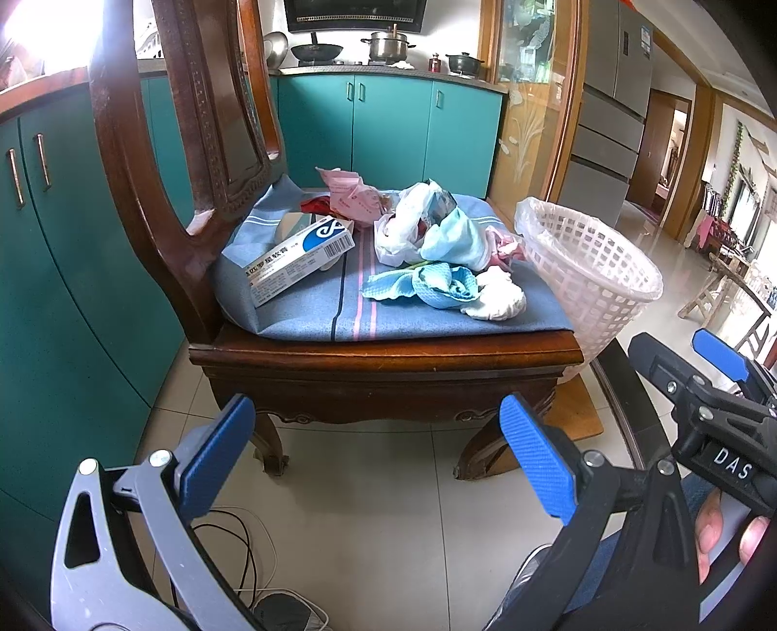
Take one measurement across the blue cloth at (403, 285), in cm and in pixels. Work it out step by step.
Actual span ≈ 11.9 cm
Edges: (363, 285), (477, 285)
Span in the image = 477 - 363 = 114 px
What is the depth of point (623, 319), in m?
0.329
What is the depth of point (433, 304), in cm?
29.3
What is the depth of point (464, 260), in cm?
29.9
